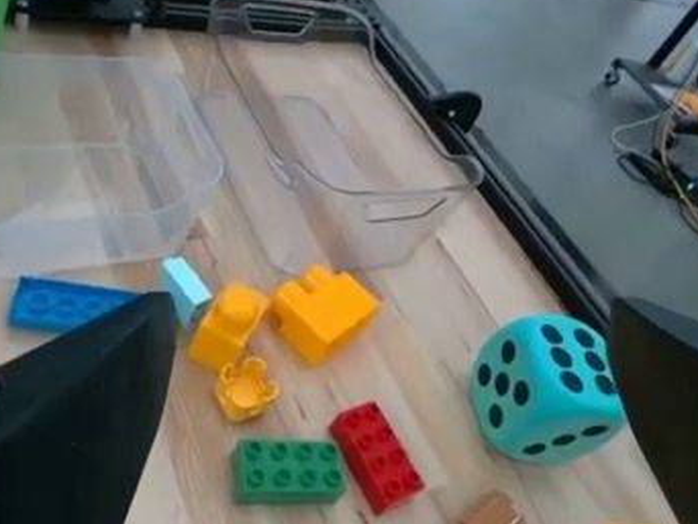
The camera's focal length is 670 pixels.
Prompt: In a pixel editor, which arrow, left or right, would you hold to drag a marker placed on the red brick at (374, 455) over to the cyan die at (547, 388)?
Response: Right.

Prompt: If the box drawn around the red brick at (374, 455) is expanded until it covers the cyan die at (547, 388) too, which vertical edge of the box stays where it was, the left or right one?
Response: Left.

